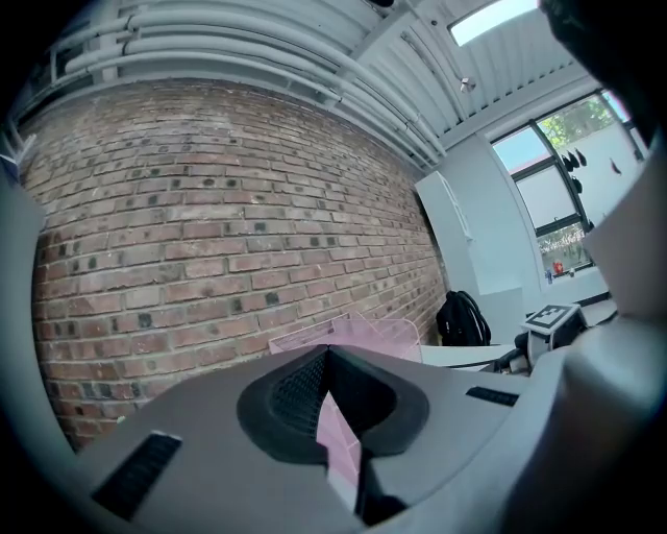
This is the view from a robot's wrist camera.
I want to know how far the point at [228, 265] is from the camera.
16.0 in
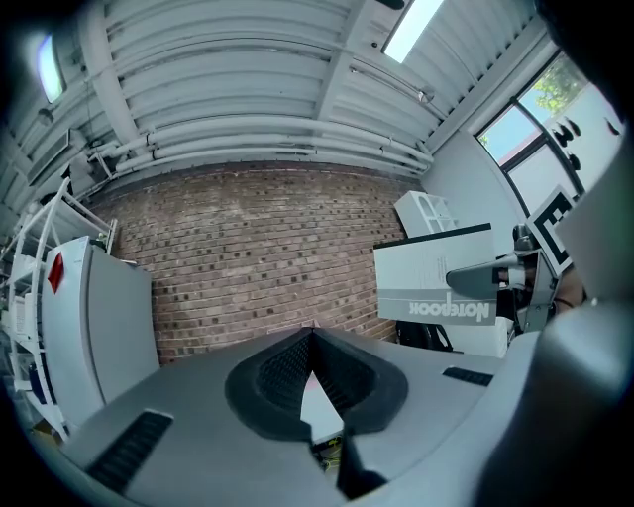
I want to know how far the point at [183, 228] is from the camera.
35.8 in
